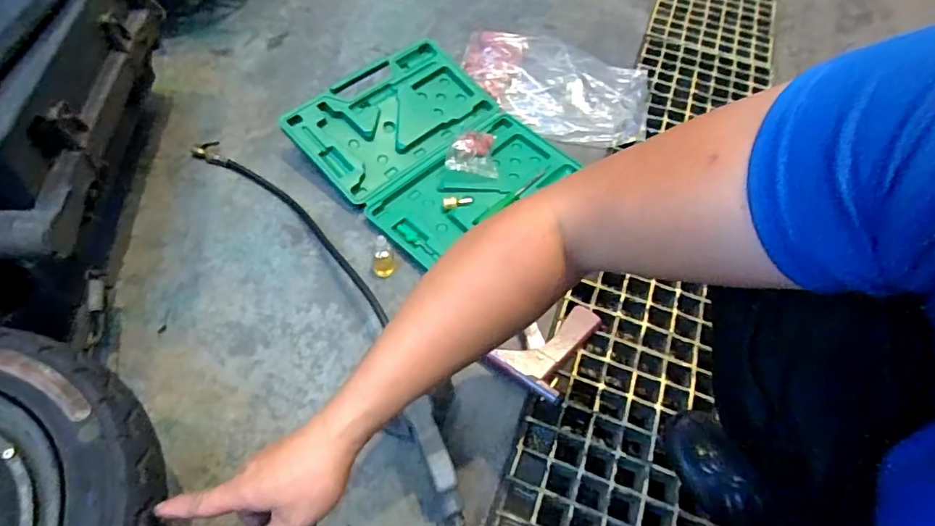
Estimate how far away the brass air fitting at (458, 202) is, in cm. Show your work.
Edges: (442, 206), (473, 198)
True span ≈ 5.0 cm
Span in the image = √((473 - 442)² + (206 - 198)²) = 32 px
Focal length ≈ 500 px
Depth = focal length · true span / span in the image = 500 · 5.0 / 32 = 78.1 cm
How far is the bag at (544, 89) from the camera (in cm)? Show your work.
Edges: (462, 57), (646, 123)
True span ≈ 38.0 cm
Span in the image = √((646 - 462)² + (123 - 57)²) = 195 px
Depth = focal length · true span / span in the image = 500 · 38.0 / 195 = 97.4 cm
